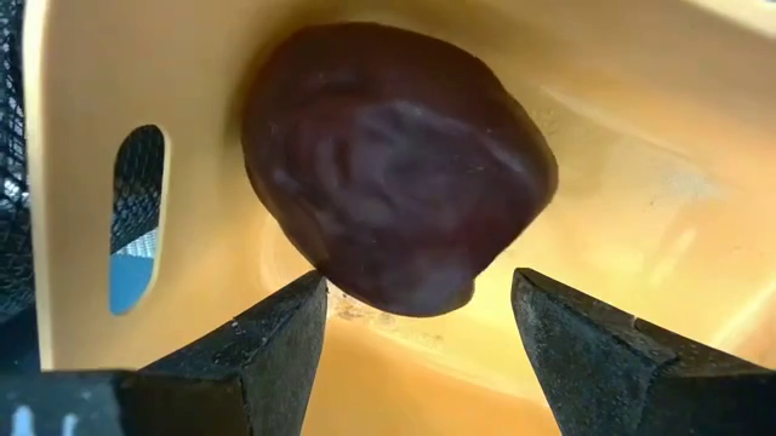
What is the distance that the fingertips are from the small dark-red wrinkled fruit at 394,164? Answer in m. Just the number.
0.040

